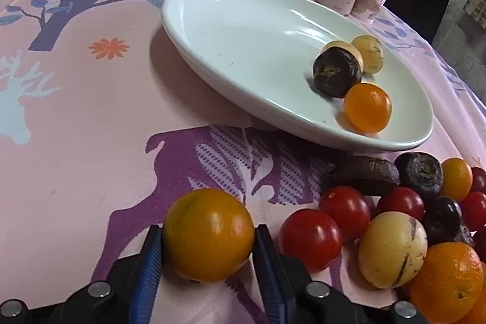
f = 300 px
Would the small orange near [367, 107] have to move leftward in the image to sit directly above or below the yellow-orange fruit near [209, 234]?
=> yes
A scanner reads this picture one horizontal line at a time, beginning with the top line. Which of the small orange near [367, 107] or the yellow-orange fruit near [209, 234] does it reach first?
=> the small orange
Cropping away the half of the image with the small orange near [367, 107], which half would be kept, left or right?
=> left
Suppose a depth-based mist overlay is applied to the picture. Which of the small orange near [367, 107] or the yellow-orange fruit near [209, 234] would be hidden more by the mist?
=> the small orange
